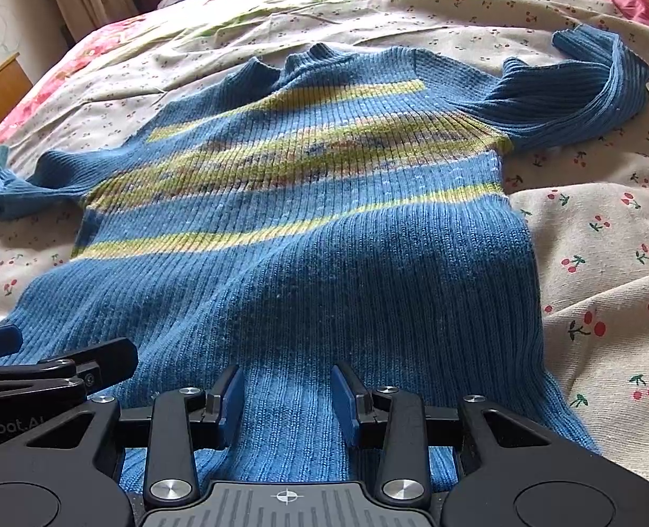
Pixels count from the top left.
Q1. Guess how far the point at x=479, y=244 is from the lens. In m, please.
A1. 0.15 m

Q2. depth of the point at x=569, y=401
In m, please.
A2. 0.14 m

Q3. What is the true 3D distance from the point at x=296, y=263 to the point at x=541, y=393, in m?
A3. 0.12 m

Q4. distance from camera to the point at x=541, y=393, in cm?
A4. 14 cm

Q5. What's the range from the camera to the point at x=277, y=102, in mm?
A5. 330 mm

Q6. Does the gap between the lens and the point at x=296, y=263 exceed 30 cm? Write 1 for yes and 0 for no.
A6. 0

